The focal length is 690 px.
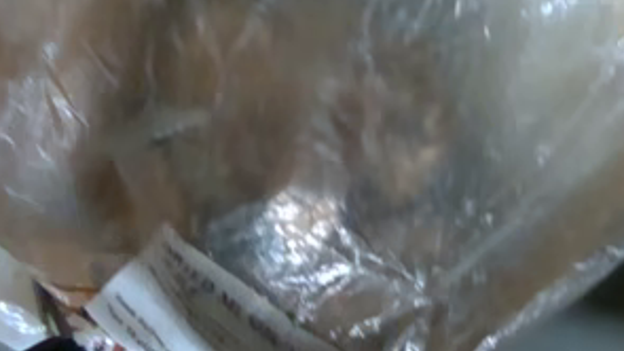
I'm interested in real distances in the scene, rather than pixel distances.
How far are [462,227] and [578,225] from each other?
0.02m

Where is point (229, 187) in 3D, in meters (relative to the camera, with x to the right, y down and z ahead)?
(-0.011, 0.002, 0.102)

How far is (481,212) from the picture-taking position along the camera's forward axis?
9.2 cm

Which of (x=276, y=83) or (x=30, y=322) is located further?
(x=30, y=322)

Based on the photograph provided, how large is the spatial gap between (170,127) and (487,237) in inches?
1.86

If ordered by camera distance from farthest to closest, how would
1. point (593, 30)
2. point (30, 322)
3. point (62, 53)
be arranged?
point (30, 322), point (62, 53), point (593, 30)

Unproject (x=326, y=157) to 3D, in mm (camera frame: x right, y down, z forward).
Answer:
(2, -3, 96)

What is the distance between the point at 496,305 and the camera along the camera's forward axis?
95mm

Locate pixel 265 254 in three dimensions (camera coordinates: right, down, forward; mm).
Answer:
(-6, 11, 102)

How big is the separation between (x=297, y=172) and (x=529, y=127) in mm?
33

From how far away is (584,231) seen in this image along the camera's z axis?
8.7 centimetres

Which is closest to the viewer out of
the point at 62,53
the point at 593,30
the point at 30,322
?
the point at 593,30

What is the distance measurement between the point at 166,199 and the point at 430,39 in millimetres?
46

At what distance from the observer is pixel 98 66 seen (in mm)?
99

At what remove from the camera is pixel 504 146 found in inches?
3.44

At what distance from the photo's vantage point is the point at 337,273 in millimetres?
100

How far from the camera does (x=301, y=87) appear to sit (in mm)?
94

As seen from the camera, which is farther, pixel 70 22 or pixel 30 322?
pixel 30 322

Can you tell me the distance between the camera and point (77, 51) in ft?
0.33

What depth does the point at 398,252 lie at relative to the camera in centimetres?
9.7
